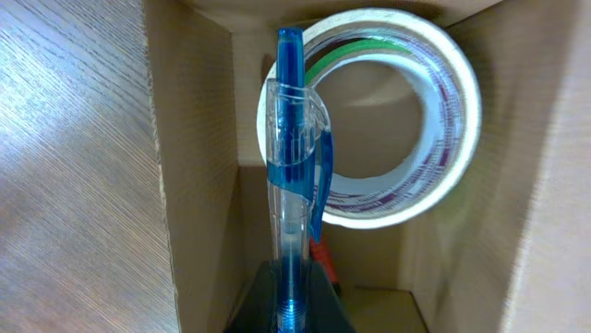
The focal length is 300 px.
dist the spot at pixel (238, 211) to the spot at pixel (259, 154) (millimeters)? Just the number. 45
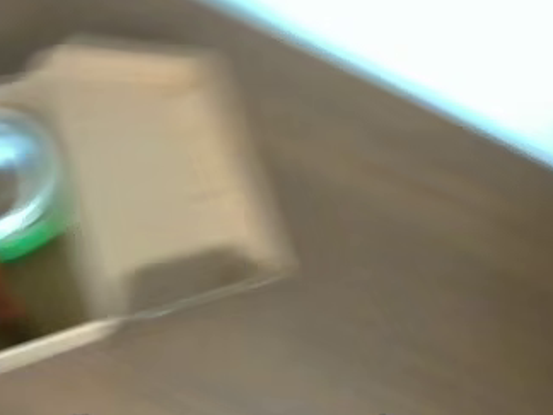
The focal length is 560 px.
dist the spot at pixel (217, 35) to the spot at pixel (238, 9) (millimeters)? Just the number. 43
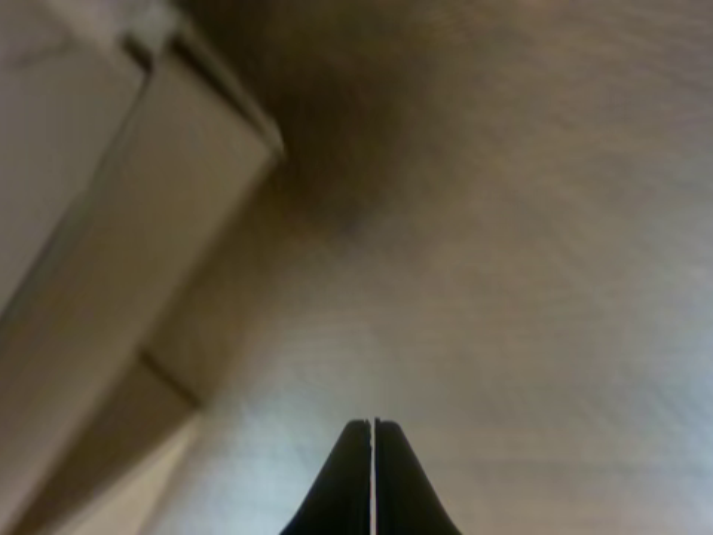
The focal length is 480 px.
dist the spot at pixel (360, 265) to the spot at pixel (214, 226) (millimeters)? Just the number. 51
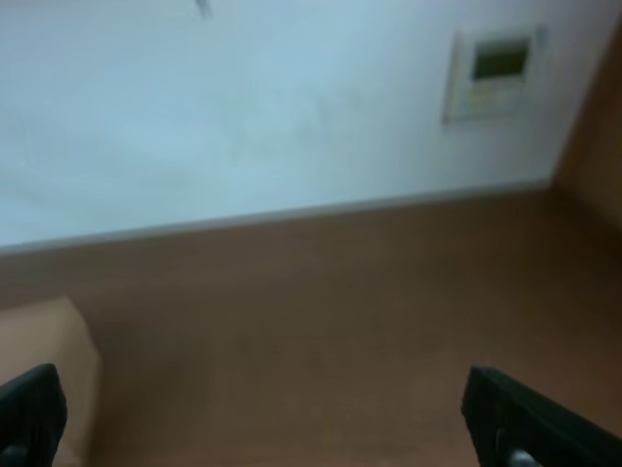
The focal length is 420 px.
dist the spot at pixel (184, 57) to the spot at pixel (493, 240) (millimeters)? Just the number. 517
